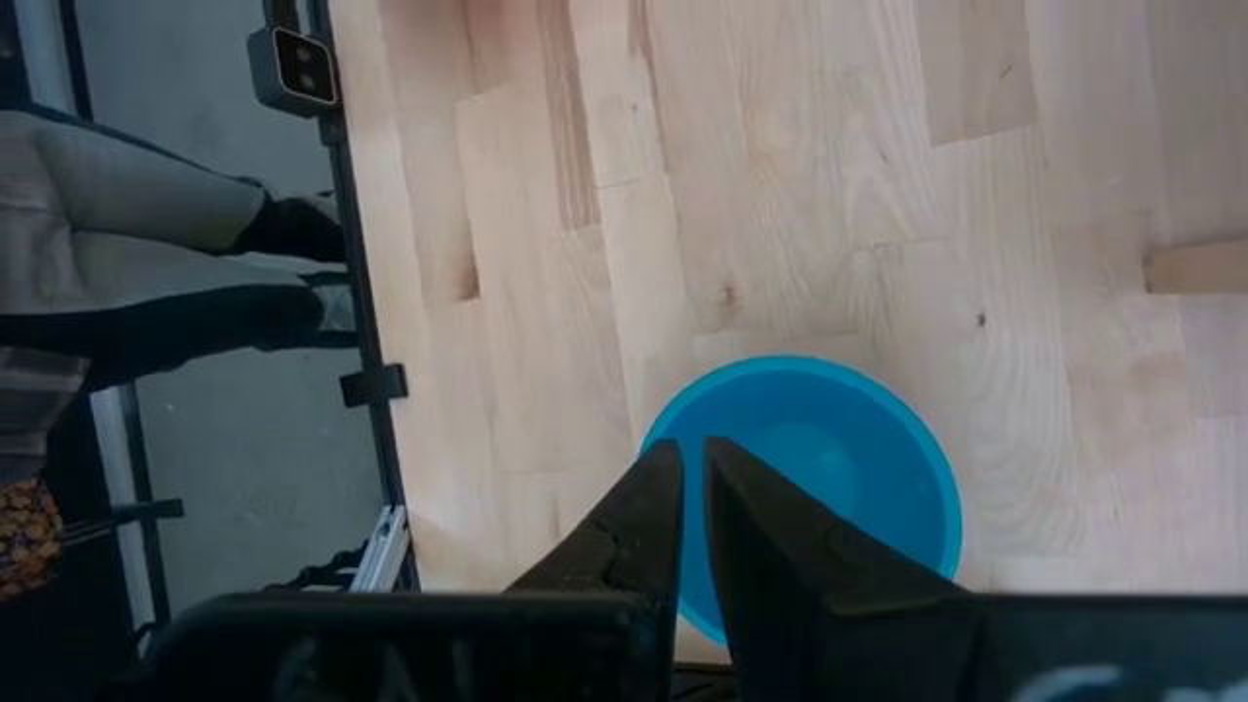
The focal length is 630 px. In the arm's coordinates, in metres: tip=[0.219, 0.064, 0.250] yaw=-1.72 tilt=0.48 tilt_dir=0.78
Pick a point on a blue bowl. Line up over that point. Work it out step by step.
Blue bowl: at (800, 408)
Spot straight below the gripper: (810, 363)
Gap right in the image ≈ -0.009 m
Gap up in the image ≈ -0.028 m
Image right, in the arm's axes = (cos(yaw), sin(yaw)) = (cos(-1.72), sin(-1.72)) = (-0.149, -0.989)
Image up, in the arm's axes = (-sin(yaw), cos(yaw)) = (0.989, -0.149)
Move = gap right × image right + gap up × image up = -0.009 × (-0.149, -0.989) + (-0.028) × (0.989, -0.149) = (-0.026, 0.013) m
Goal = tip + move = (0.219, 0.064) + (-0.026, 0.013) = (0.193, 0.077) m
Distance to move = √((-0.026)² + 0.013²) = 0.029 m
Lined up before moving (within 0.02 m)? 0.029 ≥ 0.02, so no
